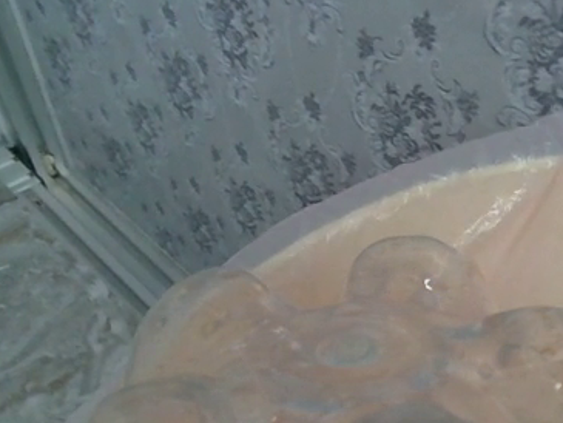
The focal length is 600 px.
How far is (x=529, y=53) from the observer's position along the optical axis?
196 mm

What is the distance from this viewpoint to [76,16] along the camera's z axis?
461mm

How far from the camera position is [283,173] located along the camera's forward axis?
0.354 meters

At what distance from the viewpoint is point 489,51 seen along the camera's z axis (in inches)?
8.19

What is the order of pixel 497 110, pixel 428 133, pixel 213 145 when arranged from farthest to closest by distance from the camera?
pixel 213 145 → pixel 428 133 → pixel 497 110

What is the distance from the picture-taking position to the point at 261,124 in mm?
346

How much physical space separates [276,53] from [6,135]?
420 mm

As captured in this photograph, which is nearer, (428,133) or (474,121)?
(474,121)

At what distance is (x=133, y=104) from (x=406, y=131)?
0.863 feet

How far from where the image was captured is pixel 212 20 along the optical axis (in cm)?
33.3

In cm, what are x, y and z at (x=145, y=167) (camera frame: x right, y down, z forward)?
(-10.7, -3.4, 50.8)

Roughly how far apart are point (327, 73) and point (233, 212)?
0.169m

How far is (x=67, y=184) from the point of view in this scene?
60.3 centimetres

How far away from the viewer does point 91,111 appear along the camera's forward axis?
53.7 cm

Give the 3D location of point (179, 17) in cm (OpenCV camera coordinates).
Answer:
(-5.5, -10.6, 35.6)

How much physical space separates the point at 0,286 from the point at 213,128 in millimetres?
226

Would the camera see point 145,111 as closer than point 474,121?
No

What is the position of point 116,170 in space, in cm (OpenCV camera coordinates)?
(-14.4, -3.5, 56.6)

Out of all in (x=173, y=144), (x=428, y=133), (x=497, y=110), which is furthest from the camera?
(x=173, y=144)

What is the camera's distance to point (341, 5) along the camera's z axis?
0.254 metres

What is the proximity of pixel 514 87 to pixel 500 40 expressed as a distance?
0.016m

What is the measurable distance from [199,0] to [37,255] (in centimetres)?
27.6

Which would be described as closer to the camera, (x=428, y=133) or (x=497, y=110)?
(x=497, y=110)
